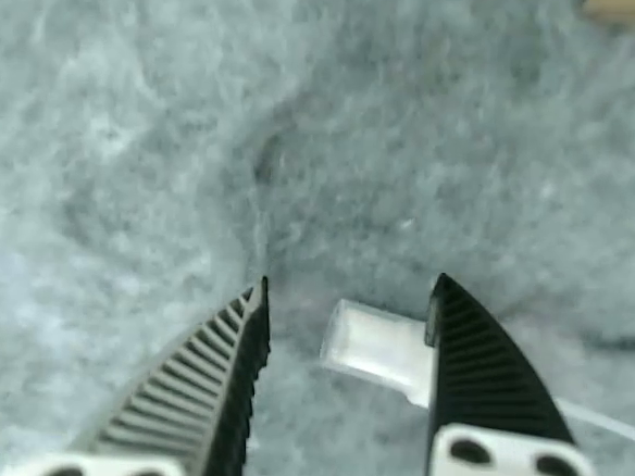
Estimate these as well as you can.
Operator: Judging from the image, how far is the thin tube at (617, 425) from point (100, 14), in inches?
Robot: Straight line: 7.0 in.
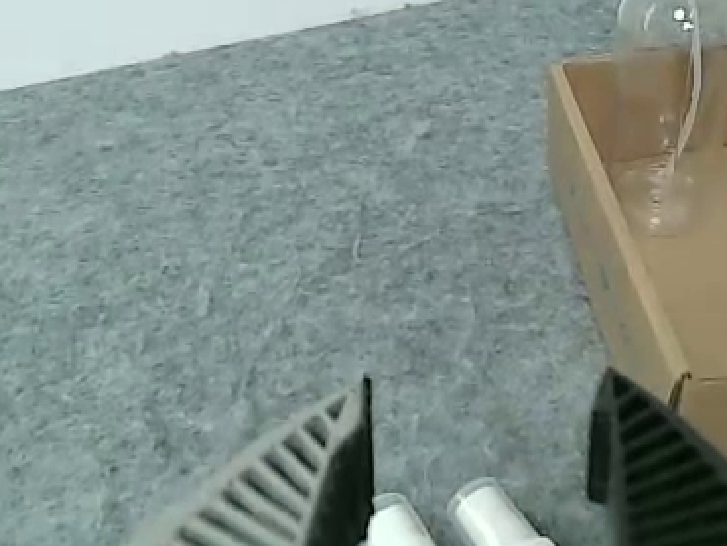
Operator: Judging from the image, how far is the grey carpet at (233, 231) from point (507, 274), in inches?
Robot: Straight line: 5.0 in.
